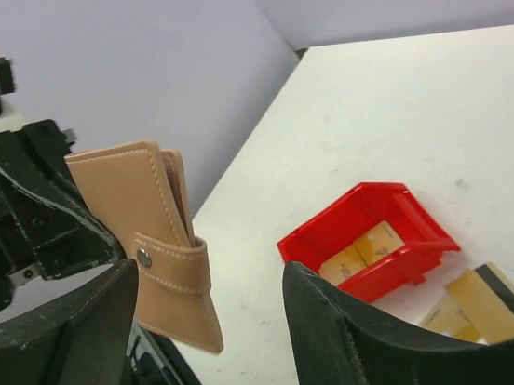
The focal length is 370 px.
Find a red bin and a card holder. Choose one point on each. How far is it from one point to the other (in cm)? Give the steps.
Red bin: at (371, 204), depth ≈ 48.2 cm
Card holder: at (130, 185), depth ≈ 15.7 cm
Gap in the image plane ≈ 24.0 cm
Depth gap = 48.2 - 15.7 = 32.5 cm
Straight-line distance = √(gap in the image plane² + depth gap²) = √(24.0² + 32.5²) = 40.4 cm
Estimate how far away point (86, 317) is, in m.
0.09
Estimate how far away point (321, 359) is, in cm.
10.0
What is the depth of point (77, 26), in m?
0.67
